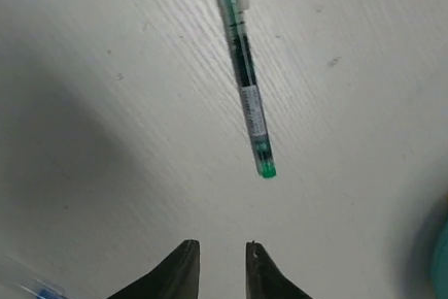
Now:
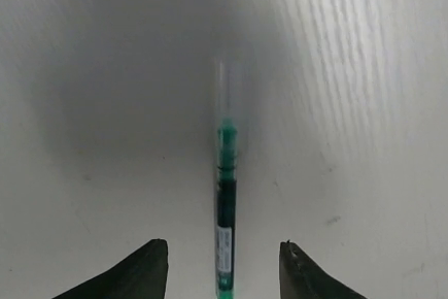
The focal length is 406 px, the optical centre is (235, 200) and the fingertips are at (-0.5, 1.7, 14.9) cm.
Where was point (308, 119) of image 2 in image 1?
out of view
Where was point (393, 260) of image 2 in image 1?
[396, 88]
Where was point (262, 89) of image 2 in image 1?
out of view
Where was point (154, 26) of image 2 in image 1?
out of view
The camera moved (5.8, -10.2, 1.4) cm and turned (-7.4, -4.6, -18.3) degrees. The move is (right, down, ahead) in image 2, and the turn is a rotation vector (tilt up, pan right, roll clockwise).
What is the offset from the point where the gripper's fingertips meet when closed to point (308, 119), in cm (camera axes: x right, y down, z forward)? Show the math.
In image 1: out of view, so can't triangulate
Depth ≈ 18.7 cm
Right of the camera = (x − centre x) × depth ÷ focal length = (308 − 235) × 18.7 ÷ 406 = 3.4 cm
Down from the camera = (y − centre y) × depth ÷ focal length = (119 − 200) × 18.7 ÷ 406 = -3.7 cm
Offset = (right, down, depth) − fingertips = (3.4, -3.7, 18.7) − (-0.5, 1.7, 14.9) = (3.9, -5.4, 3.8) cm
Between the fingers? no
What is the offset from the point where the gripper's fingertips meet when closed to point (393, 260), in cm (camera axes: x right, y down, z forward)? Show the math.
In image 1: (396, 88)
Lens distortion: small
Corrected for the turn = (396, 88) rotated by (7.4, 4.6, 18.3) degrees = (480, 92)
Parallax in y = 92 − 260 = -168 px
Pixels from centre = 92 − 200 = -108 px
Depth = (focal length × move down − pixels from centre × move ahead) ÷ parallax = (406 × (-10.2) − (-108) × 1.4) ÷ (-168) = (-4141.2 − (-151.2)) ÷ (-168) = -3990 ÷ (-168) = 23.8 cm
Right of the camera = (x − centre x) × depth ÷ focal length = (393 − 235) × 23.8 ÷ 406 = 9.3 cm
Down from the camera = (y − centre y) × depth ÷ focal length = (260 − 200) × 23.8 ÷ 406 = 3.5 cm
Offset = (right, down, depth) − fingertips = (9.3, 3.5, 23.8) − (-0.5, 1.7, 14.9) = (9.8, 1.8, 8.9) cm
Between the fingers? no
